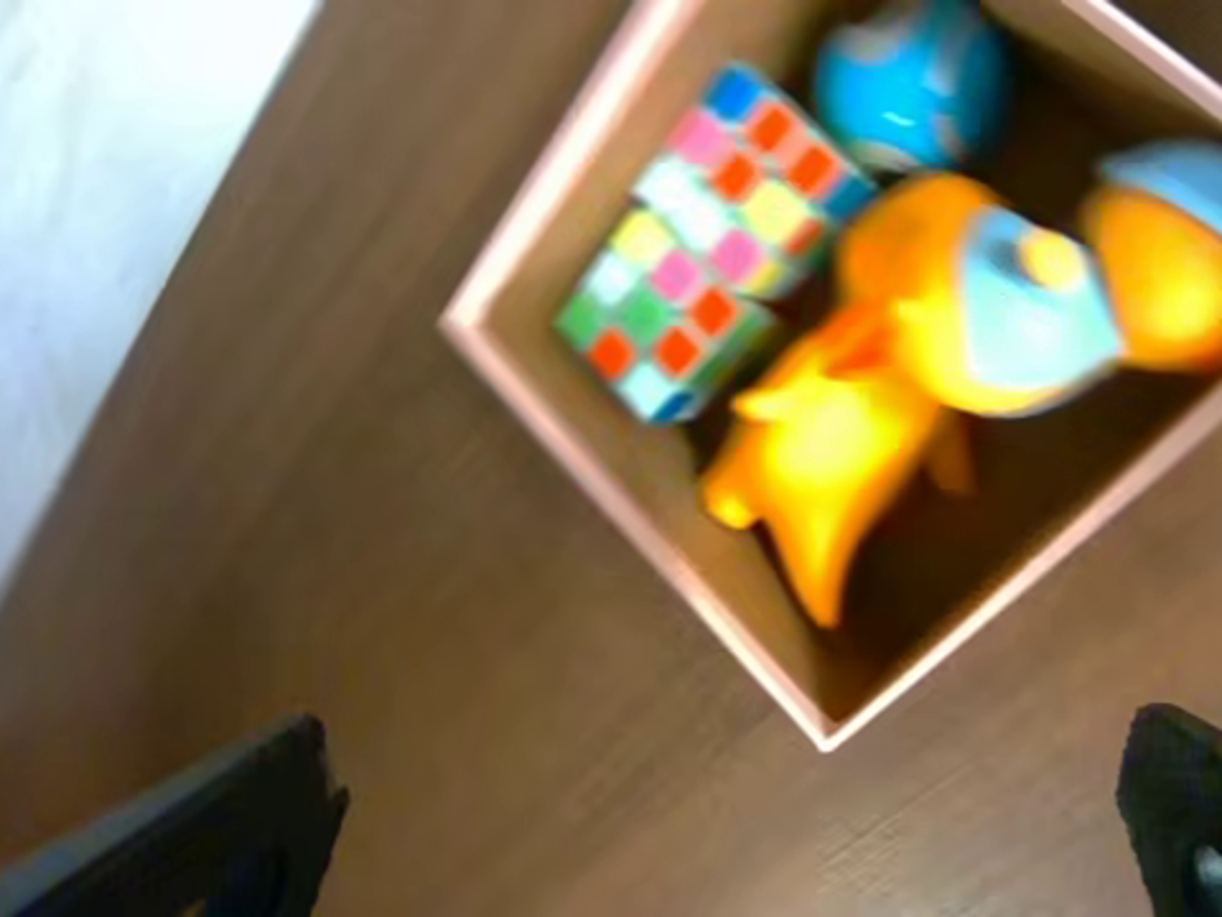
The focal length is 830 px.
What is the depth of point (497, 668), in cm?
42.1
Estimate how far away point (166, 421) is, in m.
0.518
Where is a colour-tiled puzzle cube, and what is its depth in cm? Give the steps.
Pixel: (665, 332)
Edge pixels: (592, 266), (724, 382)
Span in pixels = √((724 - 592)² + (382 - 266)²) = 176 px
True span ≈ 6.5 cm
Depth = focal length · true span / span in pixels = 830 · 6.5 / 176 = 30.7 cm
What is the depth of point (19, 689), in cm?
62.3
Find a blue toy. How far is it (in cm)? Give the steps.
Pixel: (915, 77)
Edge pixels: (815, 86), (1009, 86)
Span in pixels = 1009 - 815 = 194 px
True span ≈ 6.1 cm
Depth = focal length · true span / span in pixels = 830 · 6.1 / 194 = 26.1 cm
